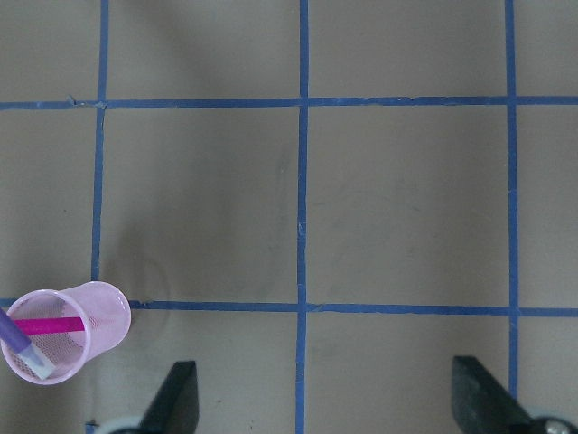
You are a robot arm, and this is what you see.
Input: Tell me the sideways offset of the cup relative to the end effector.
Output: 0.209 metres to the left
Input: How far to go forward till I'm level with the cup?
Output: 0.272 metres
